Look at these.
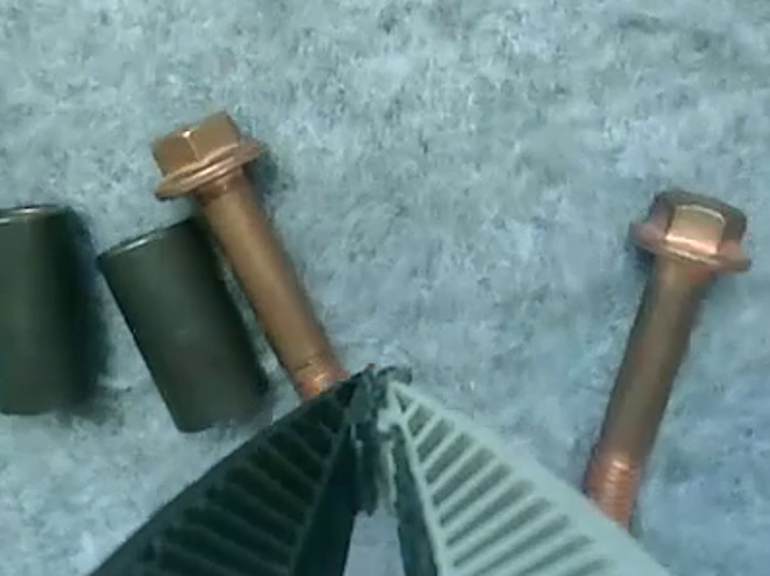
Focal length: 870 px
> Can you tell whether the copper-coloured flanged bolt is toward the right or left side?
Left
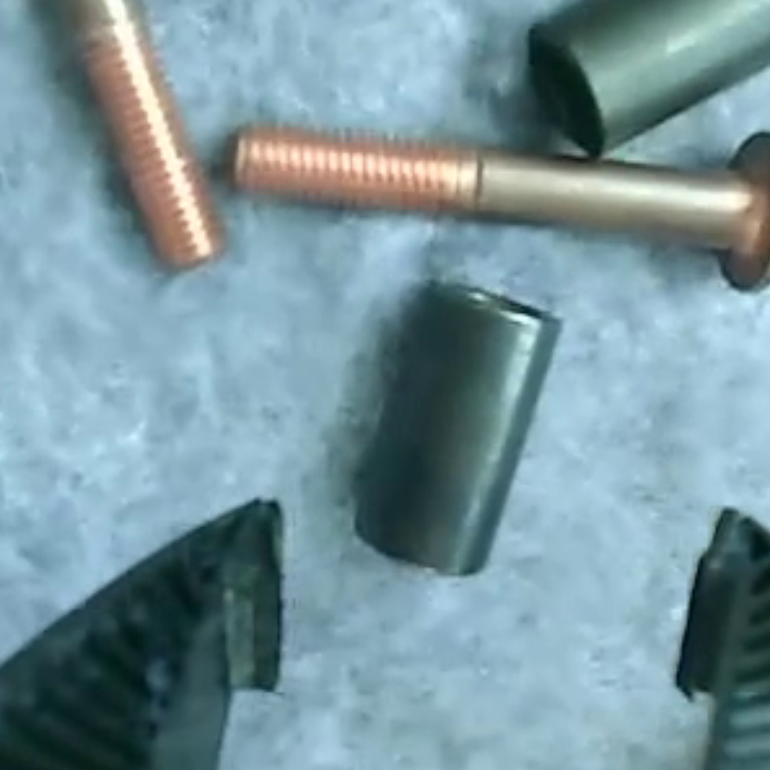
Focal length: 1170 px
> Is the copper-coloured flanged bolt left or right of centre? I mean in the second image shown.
Right
